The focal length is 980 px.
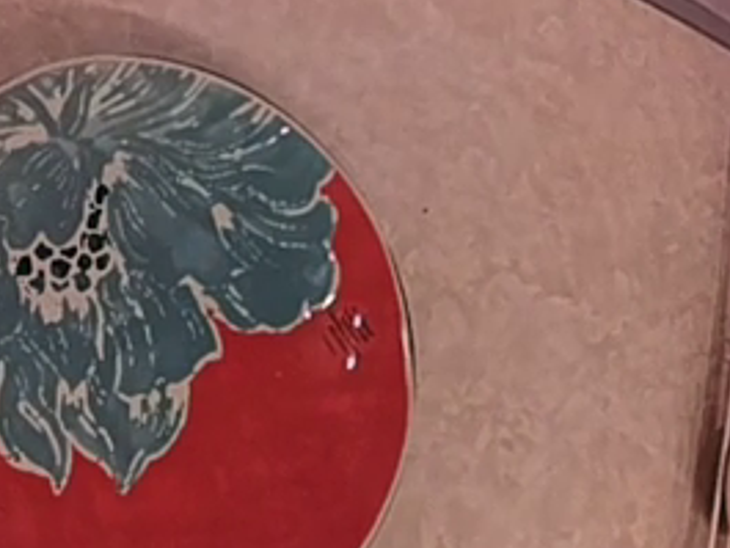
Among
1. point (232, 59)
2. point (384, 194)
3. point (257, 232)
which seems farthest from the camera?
point (384, 194)

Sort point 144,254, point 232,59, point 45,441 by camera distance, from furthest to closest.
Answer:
point 232,59, point 144,254, point 45,441

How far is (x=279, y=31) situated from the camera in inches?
16.91

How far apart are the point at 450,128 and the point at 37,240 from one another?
0.231m

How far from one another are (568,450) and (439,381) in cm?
9.4

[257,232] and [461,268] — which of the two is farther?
[461,268]

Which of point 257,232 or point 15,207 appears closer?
point 15,207

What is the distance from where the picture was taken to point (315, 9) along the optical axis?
0.444 m

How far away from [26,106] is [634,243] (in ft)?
1.203

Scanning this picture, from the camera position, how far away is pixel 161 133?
0.353 metres

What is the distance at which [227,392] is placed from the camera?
0.357m

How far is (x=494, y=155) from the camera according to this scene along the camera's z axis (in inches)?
19.62

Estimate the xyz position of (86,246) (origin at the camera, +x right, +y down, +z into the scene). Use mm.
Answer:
(-98, -10, 334)

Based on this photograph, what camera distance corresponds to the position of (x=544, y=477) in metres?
0.477

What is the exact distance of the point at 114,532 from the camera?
1.041 ft

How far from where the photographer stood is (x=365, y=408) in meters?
0.381

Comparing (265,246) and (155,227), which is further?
(265,246)

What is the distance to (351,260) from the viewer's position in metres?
0.390

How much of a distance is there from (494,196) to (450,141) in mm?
37

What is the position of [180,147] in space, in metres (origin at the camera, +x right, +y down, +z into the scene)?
(-0.069, -0.047, 0.358)

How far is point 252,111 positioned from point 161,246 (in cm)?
6.3

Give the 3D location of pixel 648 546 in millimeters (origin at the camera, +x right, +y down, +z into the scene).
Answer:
(159, 153, 517)

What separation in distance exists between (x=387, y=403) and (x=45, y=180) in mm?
157
